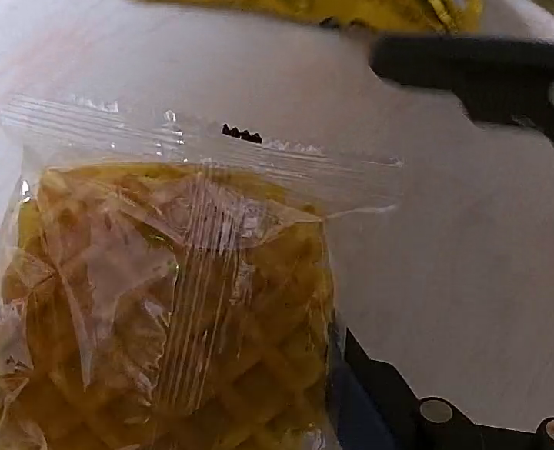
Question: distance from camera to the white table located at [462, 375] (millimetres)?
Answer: 141 mm

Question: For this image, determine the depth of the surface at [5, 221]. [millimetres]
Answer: 111 mm

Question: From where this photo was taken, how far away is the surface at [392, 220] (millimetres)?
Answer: 146 mm

